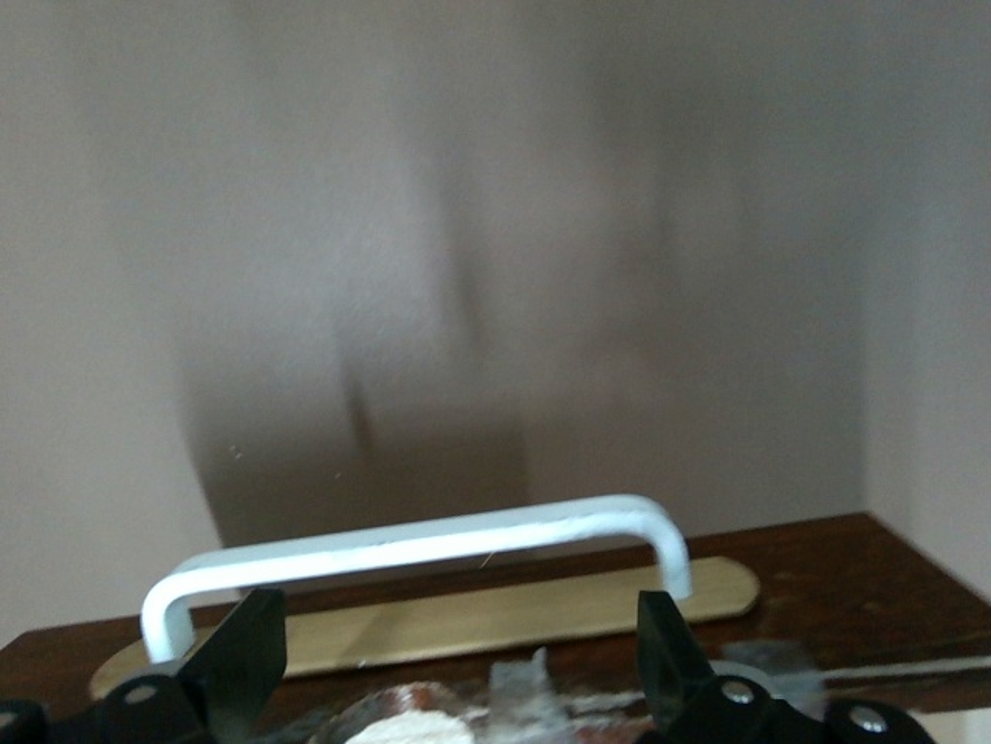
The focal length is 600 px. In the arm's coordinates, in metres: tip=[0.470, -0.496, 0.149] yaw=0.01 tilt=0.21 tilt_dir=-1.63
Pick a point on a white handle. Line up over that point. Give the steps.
White handle: pixel (559, 523)
Going straight down, the gripper lands at: (484, 409)
Error right in the image ~ 0.028 m
Error up in the image ~ 0.016 m, after correcting for the viewing angle (in raw pixels, the point is below the landing spot)
Image right, in the arm's axes = (cos(yaw), sin(yaw)) = (cos(0.01), sin(0.01)) = (1.000, 0.010)
Image up, in the arm's axes = (-sin(yaw), cos(yaw)) = (-0.010, 1.000)
Move = error right * image right + error up * image up = 0.028 * (1.000, 0.010) + 0.016 * (-0.010, 1.000) = (0.028, 0.016) m
New position = tip + move = (0.470, -0.496) + (0.028, 0.016) = (0.498, -0.480) m
Length of the move = sqrt(0.028**2 + 0.016**2) = 0.032 m
Lined up before moving (within 0.02 m)? 0.032 >= 0.02, so no
